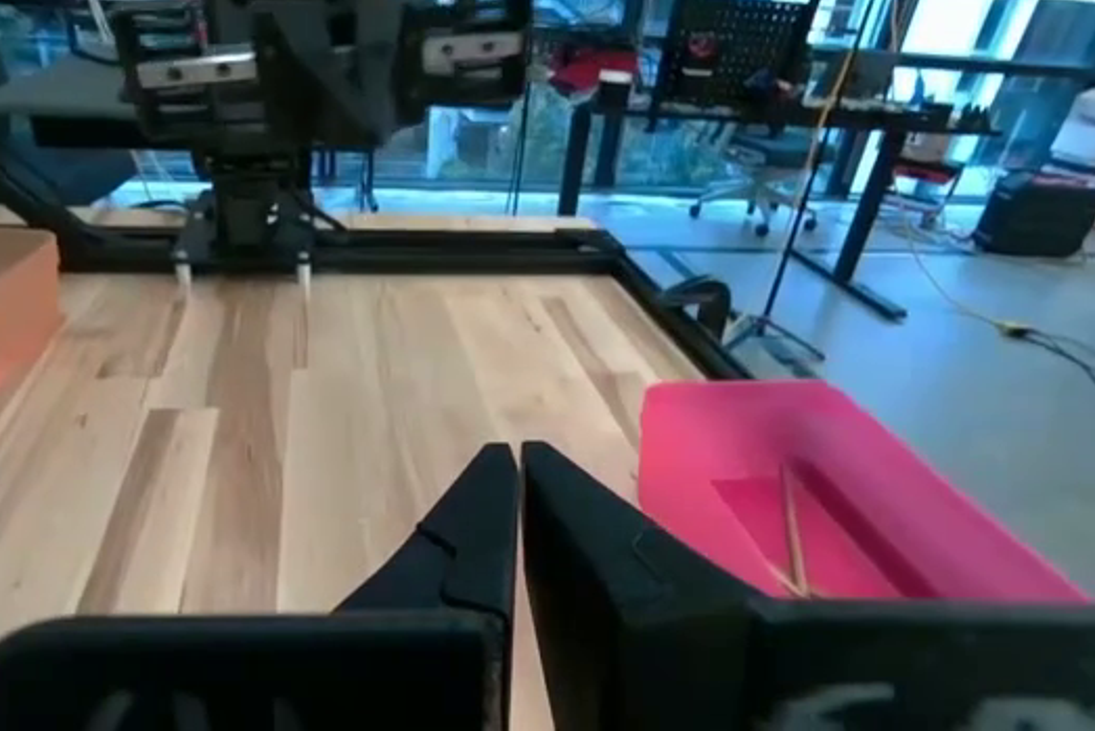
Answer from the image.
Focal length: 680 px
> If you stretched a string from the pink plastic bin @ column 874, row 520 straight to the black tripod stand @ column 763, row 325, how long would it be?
246.6 centimetres
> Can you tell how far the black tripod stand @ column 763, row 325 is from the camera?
262.9 centimetres
